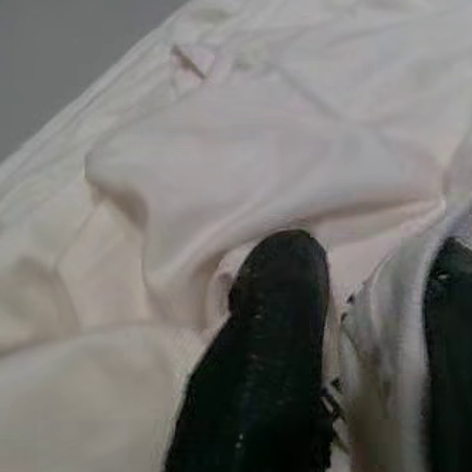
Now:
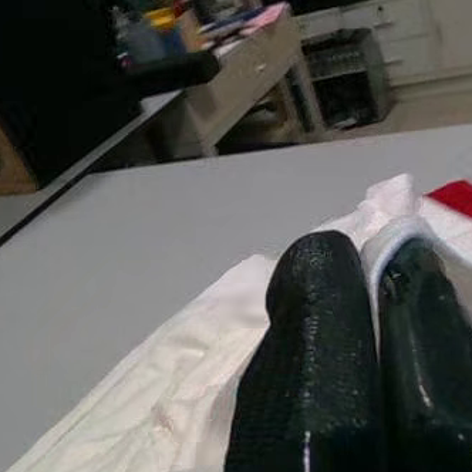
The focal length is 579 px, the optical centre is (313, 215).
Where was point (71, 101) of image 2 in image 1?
out of view
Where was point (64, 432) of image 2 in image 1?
[73, 115]
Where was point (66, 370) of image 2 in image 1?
[73, 61]
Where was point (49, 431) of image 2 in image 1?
[57, 116]
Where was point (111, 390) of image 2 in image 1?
[123, 73]
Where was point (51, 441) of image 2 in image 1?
[60, 124]
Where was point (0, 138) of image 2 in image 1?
out of view
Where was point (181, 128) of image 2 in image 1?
out of view
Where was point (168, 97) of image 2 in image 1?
out of view
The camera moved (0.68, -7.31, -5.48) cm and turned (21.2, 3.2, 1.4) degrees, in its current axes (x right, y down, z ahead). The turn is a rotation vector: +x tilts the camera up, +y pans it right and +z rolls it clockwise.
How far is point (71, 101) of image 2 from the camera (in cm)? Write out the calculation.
Match in image 1: out of view, so can't triangulate
Depth by eye ≈ 85.5 cm
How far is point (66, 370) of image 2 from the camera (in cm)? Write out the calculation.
Match in image 1: (73, 61)
Lens distortion: small
With the camera's turn undone = (73, 61) rotated by (-21.2, -3.2, -1.4) degrees = (40, 284)
Shift in y = 284 - 370 = -86 px
Pixels from centre = 284 - 215 = 69 px
Depth = (focal length * move down - pixels from centre * move ahead) / shift = (579 * (-7.31) - 69 * (-5.48)) / (-86) = (-4232.49 - (-378.12)) / (-86) = -3854.37 / (-86) = 44.8 cm
